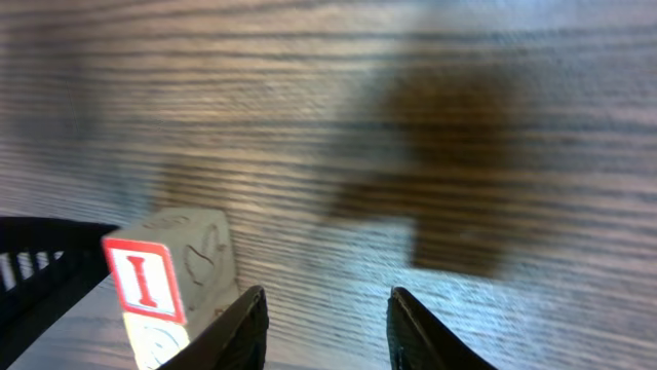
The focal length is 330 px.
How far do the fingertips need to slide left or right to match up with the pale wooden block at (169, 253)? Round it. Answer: 0.05 metres left
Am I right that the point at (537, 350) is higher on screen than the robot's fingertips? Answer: no
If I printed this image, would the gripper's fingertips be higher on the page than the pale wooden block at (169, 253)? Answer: no
